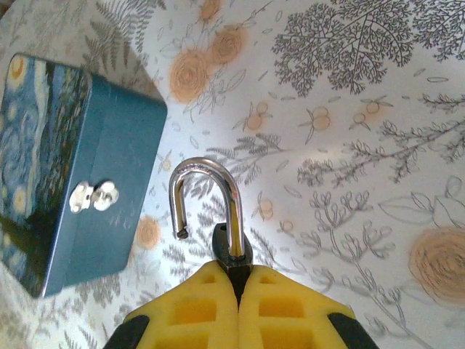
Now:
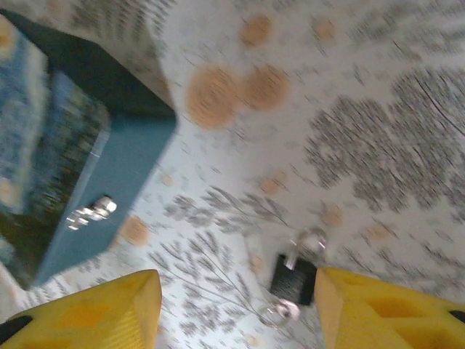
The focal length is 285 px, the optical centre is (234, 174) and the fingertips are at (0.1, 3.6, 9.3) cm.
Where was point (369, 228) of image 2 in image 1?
[362, 112]
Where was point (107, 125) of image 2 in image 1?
[89, 83]
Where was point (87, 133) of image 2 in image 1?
[77, 100]
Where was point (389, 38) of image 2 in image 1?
out of view
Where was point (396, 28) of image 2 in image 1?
out of view
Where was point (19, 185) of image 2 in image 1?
[29, 185]
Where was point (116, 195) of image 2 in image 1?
[119, 182]
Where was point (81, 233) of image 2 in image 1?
[88, 224]
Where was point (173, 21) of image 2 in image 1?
[149, 35]
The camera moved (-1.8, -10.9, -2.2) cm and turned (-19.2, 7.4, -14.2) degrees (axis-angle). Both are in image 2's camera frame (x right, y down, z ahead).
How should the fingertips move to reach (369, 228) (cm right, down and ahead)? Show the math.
In image 1: (362, 112)
Lens distortion: small
With the camera's turn undone = (362, 112) rotated by (19.2, -7.4, 14.2) degrees = (356, 41)
Parallax in y = 41 - 228 = -187 px
Pixels from centre = 41 - 174 = -133 px
Depth = (focal length * move down - pixels from centre * move ahead) / parallax = (285 * (-10.9) - (-133) * (-2.2)) / (-187) = (-3106.5 - 292.6) / (-187) = -3399.1 / (-187) = 18.2 cm
Right of the camera = (x - centre x) * depth / focal length = (369 - 234) * 18.2 / 285 = 8.6 cm
Down from the camera = (y - centre y) * depth / focal length = (228 - 174) * 18.2 / 285 = 3.4 cm
From the fingertips = (right, down, depth) - fingertips = (8.6, 3.4, 18.2) - (0.1, 3.6, 9.3) = (8.5, -0.2, 8.9) cm
Would the fingertips close on that exact spot? no
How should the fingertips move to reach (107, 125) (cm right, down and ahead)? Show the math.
In image 1: (89, 83)
Lens distortion: small
With the camera's turn undone = (89, 83) rotated by (19.2, -7.4, 14.2) degrees = (49, -107)
Parallax in y = -107 - 125 = -232 px
Pixels from centre = -107 - 174 = -281 px
Depth = (focal length * move down - pixels from centre * move ahead) / parallax = (285 * (-10.9) - (-281) * (-2.2)) / (-232) = (-3106.5 - 618.2) / (-232) = -3724.7 / (-232) = 16.1 cm
Right of the camera = (x - centre x) * depth / focal length = (107 - 234) * 16.1 / 285 = -7.2 cm
Down from the camera = (y - centre y) * depth / focal length = (125 - 174) * 16.1 / 285 = -2.8 cm
From the fingertips = (right, down, depth) - fingertips = (-7.2, -2.8, 16.1) - (0.1, 3.6, 9.3) = (-7.3, -6.4, 6.8) cm
Would the fingertips close on that exact spot? no
